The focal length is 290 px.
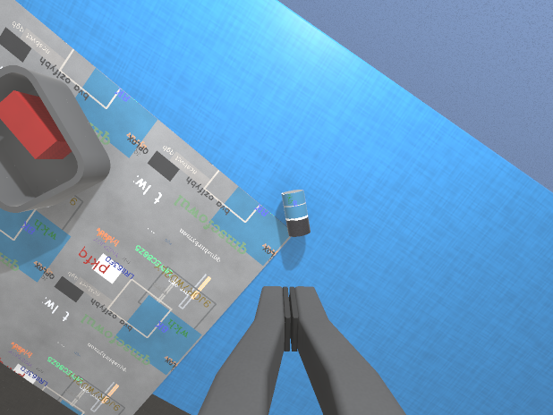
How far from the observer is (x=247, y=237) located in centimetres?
35.5

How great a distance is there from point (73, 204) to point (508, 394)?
61.3 cm

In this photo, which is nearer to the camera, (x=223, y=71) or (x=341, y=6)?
(x=223, y=71)

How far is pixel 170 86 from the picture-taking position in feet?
1.083

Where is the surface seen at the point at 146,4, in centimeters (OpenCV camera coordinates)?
(-14.0, -21.7, 31.7)

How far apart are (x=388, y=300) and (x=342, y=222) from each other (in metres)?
0.119

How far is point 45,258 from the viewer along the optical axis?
366mm

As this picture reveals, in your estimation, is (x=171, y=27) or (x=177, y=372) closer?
(x=171, y=27)

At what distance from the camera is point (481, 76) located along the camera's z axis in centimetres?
63.2

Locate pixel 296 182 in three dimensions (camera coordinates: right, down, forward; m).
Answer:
(0.024, -0.030, 0.344)

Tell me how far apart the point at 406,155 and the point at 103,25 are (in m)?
0.366

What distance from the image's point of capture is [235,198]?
347mm

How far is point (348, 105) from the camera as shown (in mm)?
329

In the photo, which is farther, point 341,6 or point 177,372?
point 341,6

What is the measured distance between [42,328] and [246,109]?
0.386 metres

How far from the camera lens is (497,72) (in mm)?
593

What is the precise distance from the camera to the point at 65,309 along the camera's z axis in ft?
1.238
